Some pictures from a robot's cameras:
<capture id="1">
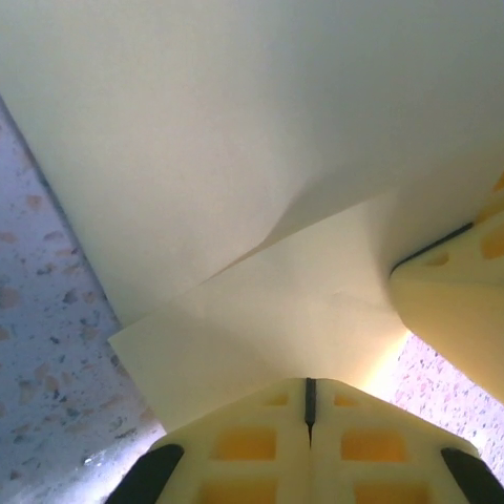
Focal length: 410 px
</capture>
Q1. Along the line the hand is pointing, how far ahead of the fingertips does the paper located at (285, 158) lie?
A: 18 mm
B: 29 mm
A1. B: 29 mm

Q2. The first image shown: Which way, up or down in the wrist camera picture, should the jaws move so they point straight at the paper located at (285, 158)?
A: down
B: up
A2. B: up

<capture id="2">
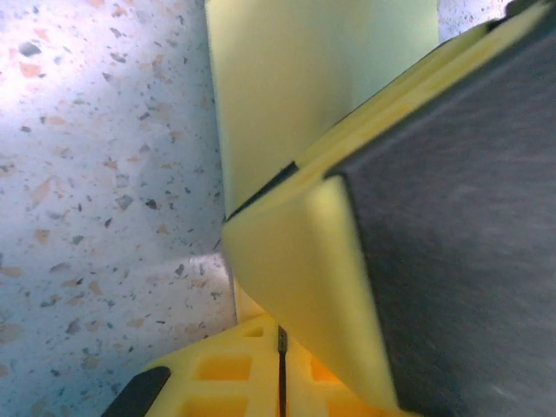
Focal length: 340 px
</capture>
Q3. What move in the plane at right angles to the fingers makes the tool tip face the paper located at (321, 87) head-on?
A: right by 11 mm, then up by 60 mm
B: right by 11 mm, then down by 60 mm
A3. A: right by 11 mm, then up by 60 mm

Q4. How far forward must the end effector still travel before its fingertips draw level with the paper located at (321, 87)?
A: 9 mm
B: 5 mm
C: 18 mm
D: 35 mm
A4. D: 35 mm

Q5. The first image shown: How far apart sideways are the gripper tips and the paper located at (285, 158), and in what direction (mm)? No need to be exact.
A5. Left by 7 mm.

